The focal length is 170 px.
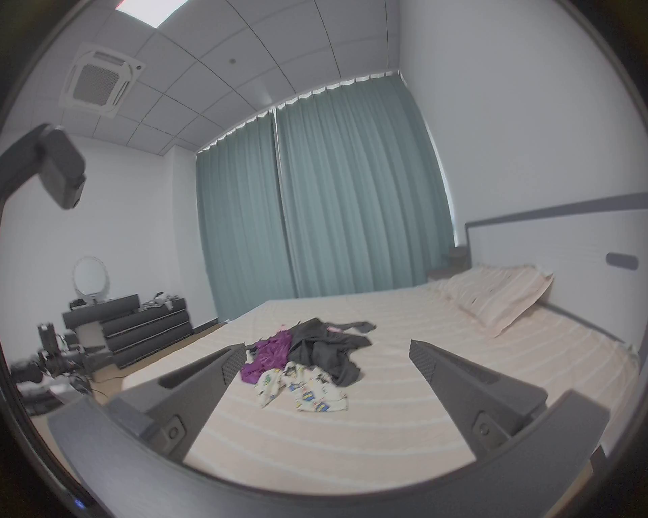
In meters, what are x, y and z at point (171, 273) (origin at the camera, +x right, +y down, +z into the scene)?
(-2.225, 0.209, 2.056)

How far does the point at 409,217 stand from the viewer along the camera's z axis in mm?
1605

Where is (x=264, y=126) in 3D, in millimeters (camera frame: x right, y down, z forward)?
(-793, -1771, 1934)

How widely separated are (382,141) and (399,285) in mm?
1510

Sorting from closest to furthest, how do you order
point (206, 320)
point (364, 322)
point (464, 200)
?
point (364, 322)
point (464, 200)
point (206, 320)

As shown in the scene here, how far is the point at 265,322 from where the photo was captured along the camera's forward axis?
1165mm

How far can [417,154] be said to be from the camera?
1495mm

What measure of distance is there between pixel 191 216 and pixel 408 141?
308.1 cm

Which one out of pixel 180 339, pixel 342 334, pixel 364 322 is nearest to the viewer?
pixel 342 334

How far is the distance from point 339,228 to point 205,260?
213.4cm

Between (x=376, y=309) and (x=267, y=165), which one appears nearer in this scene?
(x=376, y=309)

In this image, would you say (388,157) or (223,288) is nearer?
(388,157)

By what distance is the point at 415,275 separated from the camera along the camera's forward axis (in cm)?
165.2

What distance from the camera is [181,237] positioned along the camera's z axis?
6.859ft

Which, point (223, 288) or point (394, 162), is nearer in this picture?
point (394, 162)

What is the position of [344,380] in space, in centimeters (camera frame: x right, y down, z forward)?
(6.4, 37.8, 47.4)

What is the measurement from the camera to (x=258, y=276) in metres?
2.14

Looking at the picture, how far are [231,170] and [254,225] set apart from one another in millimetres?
933

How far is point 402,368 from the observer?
0.47 meters

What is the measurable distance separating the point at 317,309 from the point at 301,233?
0.93 metres

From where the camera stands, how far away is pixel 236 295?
2.30 metres

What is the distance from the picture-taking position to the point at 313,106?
5.671 ft

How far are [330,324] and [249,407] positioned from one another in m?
0.59
